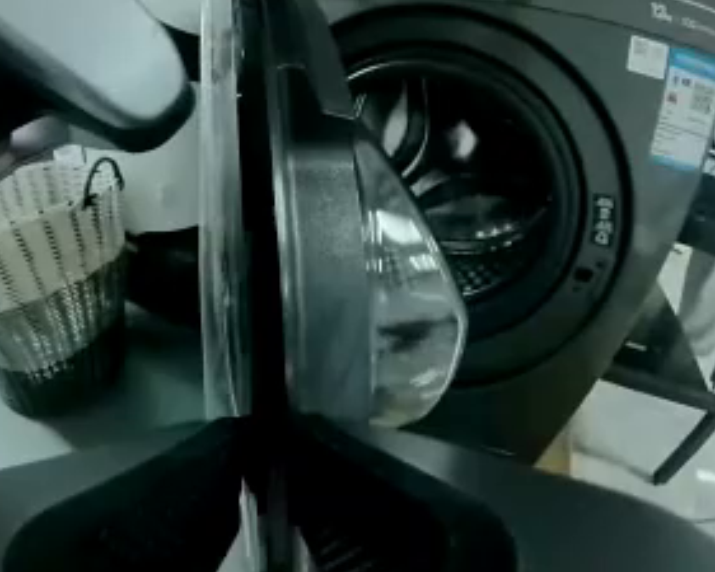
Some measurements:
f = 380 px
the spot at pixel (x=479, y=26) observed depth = 0.332 m
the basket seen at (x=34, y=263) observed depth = 0.463 m
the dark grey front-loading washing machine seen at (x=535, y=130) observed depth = 0.378 m
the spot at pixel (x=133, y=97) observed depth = 0.066 m
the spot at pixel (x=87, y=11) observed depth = 0.052 m
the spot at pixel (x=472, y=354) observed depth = 0.541 m
